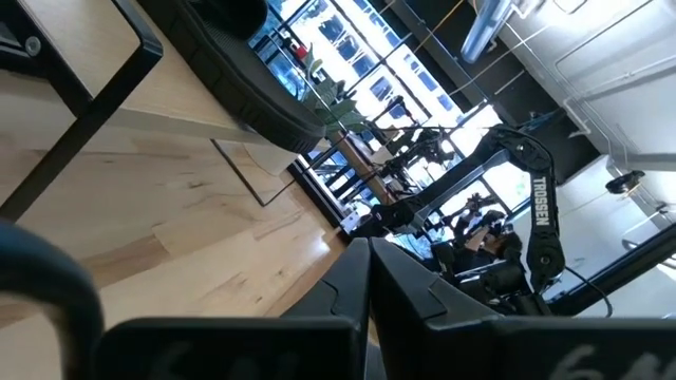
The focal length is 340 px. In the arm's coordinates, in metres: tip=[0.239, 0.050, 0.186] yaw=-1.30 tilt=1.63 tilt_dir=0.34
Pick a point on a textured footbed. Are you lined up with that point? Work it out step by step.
Textured footbed: at (233, 73)
Where the gripper would land, going straight down: below the picture
Error right in the picture ~ -0.102 m
Error up in the picture ~ 0.132 m
Picture right, in the arm's axes = (cos(yaw), sin(yaw)) = (cos(-1.30), sin(-1.30)) = (0.267, -0.964)
Picture up, in the arm's axes = (-sin(yaw), cos(yaw)) = (0.964, 0.267)
Move = error right * picture right + error up * picture up = -0.102 * (0.267, -0.964) + 0.132 * (0.964, 0.267) = (0.100, 0.134) m
New position = tip + move = (0.239, 0.050) + (0.100, 0.134) = (0.339, 0.184) m
Length of the move = sqrt(0.100**2 + 0.134**2) = 0.167 m
Lined up (within 0.02 m)? 0.167 >= 0.02, so no
